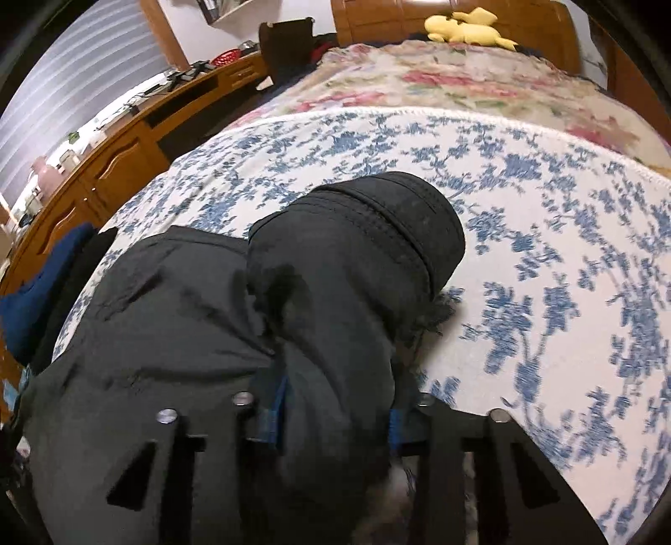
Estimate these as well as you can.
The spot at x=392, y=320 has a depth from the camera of 9 centimetres.
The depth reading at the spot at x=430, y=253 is 10 centimetres.
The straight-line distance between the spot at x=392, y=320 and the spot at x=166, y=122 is 129 centimetres.
